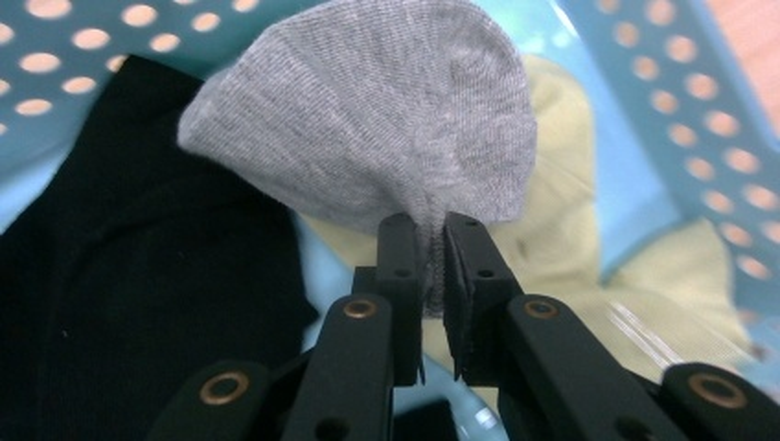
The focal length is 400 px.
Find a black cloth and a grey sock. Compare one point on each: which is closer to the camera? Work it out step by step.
Black cloth: at (153, 283), depth ≈ 13.4 cm
Grey sock: at (365, 114), depth ≈ 10.0 cm
Depths: 10.0 < 13.4
Closer: grey sock
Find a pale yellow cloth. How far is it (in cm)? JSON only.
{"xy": [659, 315], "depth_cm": 14.3}
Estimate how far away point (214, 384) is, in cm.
5.7
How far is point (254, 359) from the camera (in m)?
0.145
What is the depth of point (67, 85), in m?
0.125
